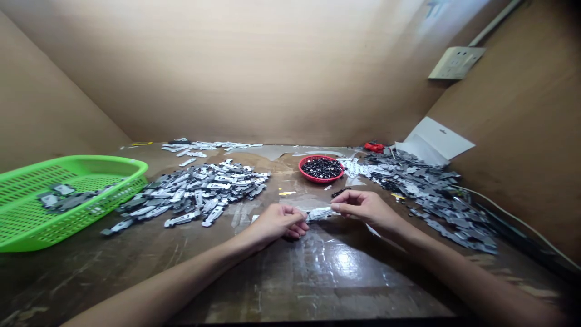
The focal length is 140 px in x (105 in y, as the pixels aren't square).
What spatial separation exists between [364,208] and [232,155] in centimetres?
49.3

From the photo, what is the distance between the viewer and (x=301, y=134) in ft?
1.991

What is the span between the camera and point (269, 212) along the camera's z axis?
10.61 inches

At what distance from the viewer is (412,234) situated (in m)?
0.216

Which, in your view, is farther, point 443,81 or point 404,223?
point 443,81

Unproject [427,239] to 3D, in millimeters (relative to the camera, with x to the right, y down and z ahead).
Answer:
(201, 154, 214)

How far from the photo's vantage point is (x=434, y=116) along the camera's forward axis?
50.8 centimetres

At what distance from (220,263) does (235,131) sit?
545mm

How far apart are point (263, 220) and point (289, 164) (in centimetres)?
30.2

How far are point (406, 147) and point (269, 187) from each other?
23.72 inches

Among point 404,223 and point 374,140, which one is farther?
point 374,140

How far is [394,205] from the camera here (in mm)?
380

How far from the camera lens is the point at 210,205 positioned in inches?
13.22

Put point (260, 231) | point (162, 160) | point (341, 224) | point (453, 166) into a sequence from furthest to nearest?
point (162, 160)
point (453, 166)
point (341, 224)
point (260, 231)

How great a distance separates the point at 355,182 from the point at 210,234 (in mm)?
415

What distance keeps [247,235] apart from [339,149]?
1.821 feet

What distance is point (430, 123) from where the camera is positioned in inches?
20.51

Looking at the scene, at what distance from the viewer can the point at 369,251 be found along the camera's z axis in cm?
27.8

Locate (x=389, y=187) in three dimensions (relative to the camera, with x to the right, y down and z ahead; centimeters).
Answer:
(29.0, 10.2, 43.3)

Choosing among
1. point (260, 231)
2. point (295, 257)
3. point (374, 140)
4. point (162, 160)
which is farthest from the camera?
point (374, 140)

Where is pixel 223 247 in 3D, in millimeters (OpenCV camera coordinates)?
(-101, 163, 206)

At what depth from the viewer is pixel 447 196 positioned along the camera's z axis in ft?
1.309

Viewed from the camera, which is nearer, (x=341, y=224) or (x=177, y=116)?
(x=341, y=224)
